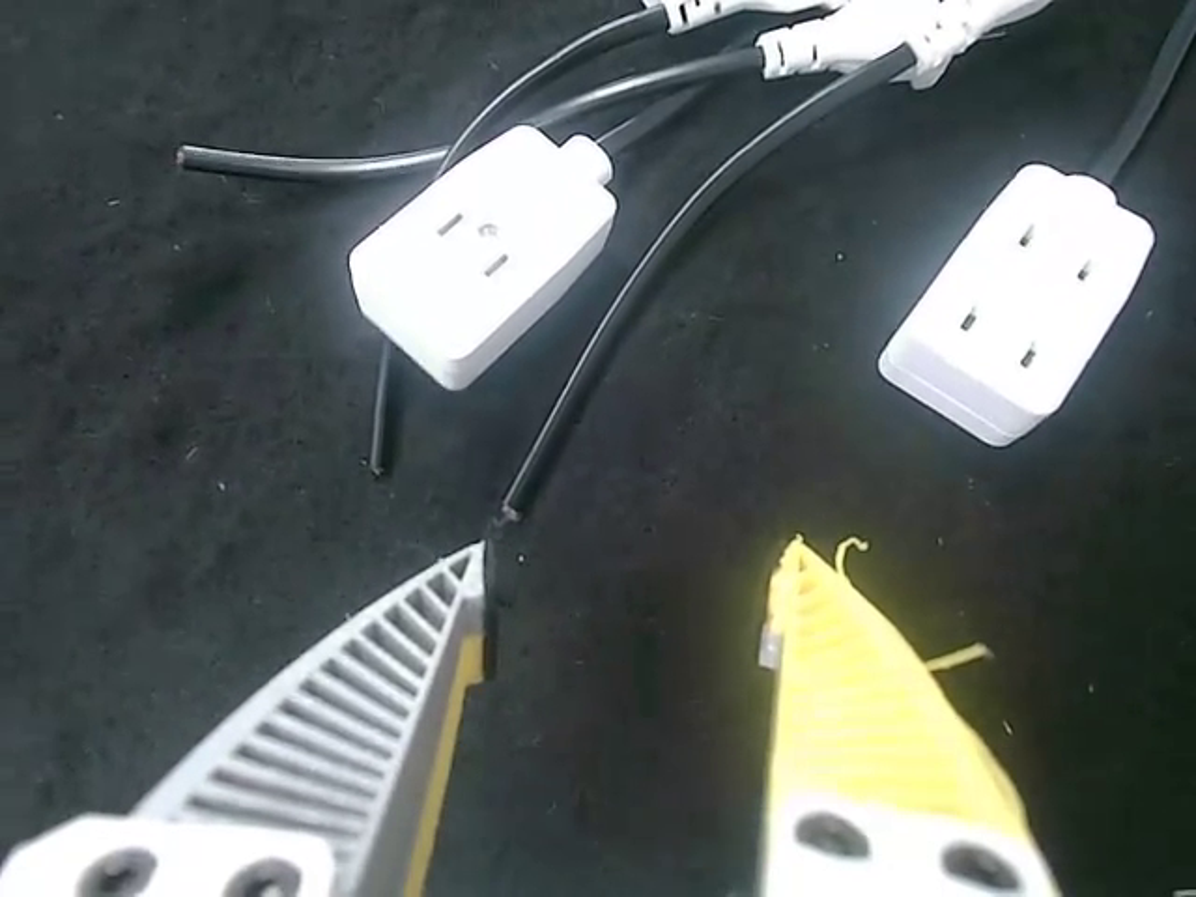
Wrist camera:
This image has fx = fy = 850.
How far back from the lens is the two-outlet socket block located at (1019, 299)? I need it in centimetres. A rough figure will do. 15 cm
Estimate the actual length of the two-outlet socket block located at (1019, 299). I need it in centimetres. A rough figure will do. 5 cm
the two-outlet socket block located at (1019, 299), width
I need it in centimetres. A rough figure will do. 3 cm
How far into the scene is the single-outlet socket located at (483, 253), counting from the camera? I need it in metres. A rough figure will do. 0.16 m
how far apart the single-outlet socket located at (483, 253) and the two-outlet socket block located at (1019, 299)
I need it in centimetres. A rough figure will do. 10 cm
